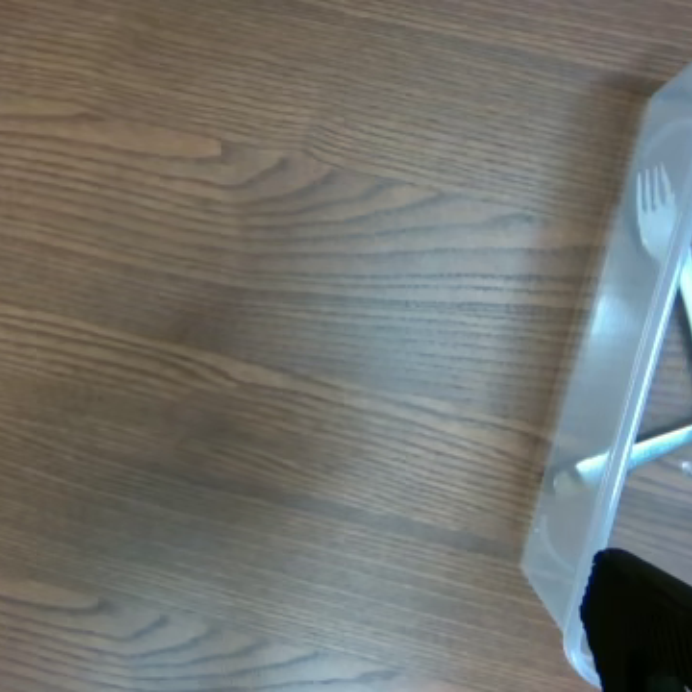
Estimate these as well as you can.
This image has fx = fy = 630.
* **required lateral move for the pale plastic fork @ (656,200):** right
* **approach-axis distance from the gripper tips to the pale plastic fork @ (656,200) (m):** 0.236
